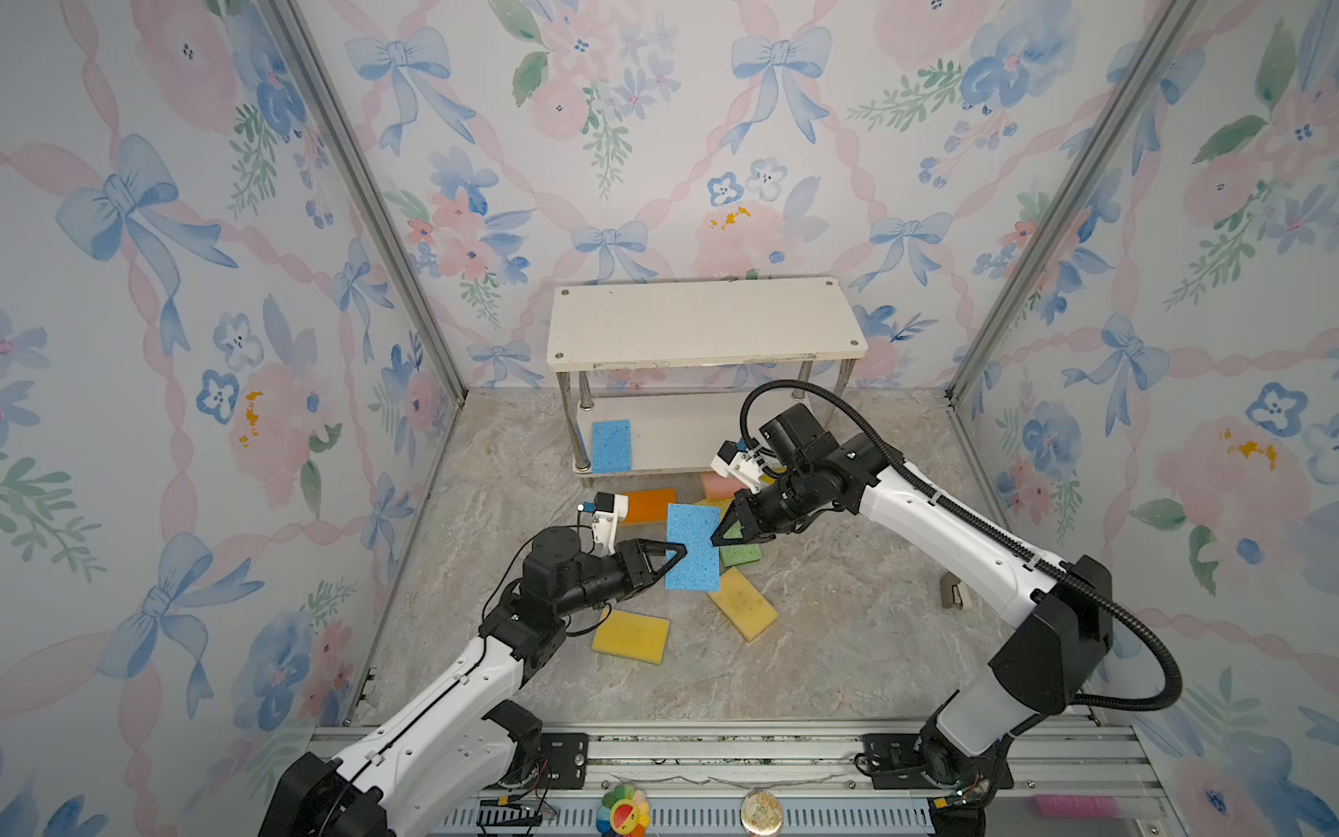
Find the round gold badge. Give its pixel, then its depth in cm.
(761, 813), 71.2 cm
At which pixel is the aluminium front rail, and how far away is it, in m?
(696, 774), 0.748 m
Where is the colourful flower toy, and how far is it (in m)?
(625, 810), 0.703 m
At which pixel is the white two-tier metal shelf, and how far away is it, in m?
(749, 319), 0.856 m
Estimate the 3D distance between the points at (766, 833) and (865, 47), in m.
1.113
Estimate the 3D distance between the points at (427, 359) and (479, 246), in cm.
29.7
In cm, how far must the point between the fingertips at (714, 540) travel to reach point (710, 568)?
4.0
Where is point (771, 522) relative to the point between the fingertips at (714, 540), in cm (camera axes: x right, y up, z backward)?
6.9, 3.8, 7.3
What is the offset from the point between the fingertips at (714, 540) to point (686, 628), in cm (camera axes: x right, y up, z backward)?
-3.8, -17.3, -13.3
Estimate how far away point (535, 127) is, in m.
0.835
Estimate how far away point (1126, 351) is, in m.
0.800
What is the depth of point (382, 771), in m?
0.435
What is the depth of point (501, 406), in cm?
120.8
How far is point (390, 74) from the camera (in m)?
0.775
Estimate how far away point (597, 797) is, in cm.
72.3
